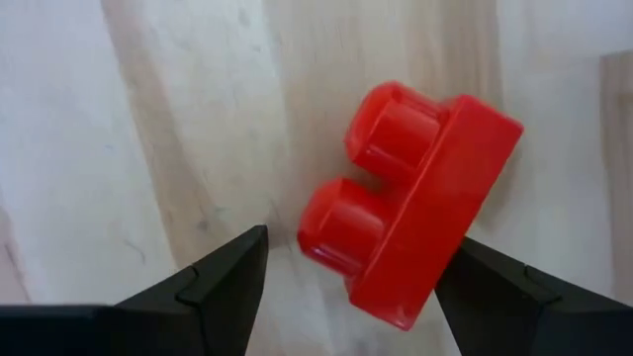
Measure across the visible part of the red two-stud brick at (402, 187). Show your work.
Real size ≈ 5.8 cm
Opposite edges: (347, 285), (453, 98)
Size in the image = √((453 - 347)² + (285 - 98)²) = 215 px
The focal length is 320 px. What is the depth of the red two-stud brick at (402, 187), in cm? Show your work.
Distance from the camera = focal length · real size / size in the image = 320 · 5.8 / 215 = 8.6 cm
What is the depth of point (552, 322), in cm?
5.4
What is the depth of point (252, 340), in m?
0.119
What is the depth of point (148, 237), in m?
0.107
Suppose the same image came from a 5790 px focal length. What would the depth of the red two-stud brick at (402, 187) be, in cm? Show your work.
Distance from the camera = focal length · real size / size in the image = 5790 · 5.8 / 215 = 156.2 cm
